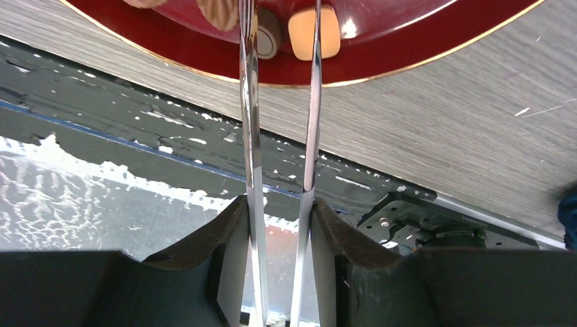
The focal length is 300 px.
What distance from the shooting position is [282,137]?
23.9 cm

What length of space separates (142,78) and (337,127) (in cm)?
14.4

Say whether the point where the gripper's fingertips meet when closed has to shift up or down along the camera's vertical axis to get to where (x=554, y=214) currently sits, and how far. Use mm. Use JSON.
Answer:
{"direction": "down", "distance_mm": 28}

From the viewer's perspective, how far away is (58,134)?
248 mm

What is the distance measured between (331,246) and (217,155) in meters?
0.19

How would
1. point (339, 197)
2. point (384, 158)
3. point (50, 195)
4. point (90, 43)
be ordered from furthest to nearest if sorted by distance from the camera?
point (50, 195) > point (339, 197) > point (384, 158) > point (90, 43)

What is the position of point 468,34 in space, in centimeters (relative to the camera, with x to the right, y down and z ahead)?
(8.9, -6.4, 14.1)

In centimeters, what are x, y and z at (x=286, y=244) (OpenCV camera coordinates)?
(0.2, 9.8, 37.4)

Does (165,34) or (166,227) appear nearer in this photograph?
(165,34)

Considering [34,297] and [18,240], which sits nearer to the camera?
[34,297]

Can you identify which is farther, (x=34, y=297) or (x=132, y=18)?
(x=132, y=18)

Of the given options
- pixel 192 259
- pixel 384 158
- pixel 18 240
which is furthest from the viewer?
pixel 18 240

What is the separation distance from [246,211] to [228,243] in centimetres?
3.9

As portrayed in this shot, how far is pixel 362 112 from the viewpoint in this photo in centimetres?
21.2

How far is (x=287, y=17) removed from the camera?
0.522 ft

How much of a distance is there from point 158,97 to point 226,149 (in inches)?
2.62

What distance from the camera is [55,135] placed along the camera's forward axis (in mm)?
249

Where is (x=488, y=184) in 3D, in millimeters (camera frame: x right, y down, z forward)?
(182, 15, 261)

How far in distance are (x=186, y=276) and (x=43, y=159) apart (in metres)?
0.31

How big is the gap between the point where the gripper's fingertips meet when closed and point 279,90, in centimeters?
8.9

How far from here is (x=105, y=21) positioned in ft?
0.48

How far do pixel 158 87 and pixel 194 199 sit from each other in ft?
0.45

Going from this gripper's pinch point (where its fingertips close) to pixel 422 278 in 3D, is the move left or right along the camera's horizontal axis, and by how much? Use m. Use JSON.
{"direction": "right", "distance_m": 0.020}

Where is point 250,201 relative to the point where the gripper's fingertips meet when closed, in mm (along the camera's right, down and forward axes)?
(-12, -3, -22)

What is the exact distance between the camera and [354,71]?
163mm

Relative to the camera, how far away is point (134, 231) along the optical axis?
1.237 ft

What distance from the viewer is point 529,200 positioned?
0.28m
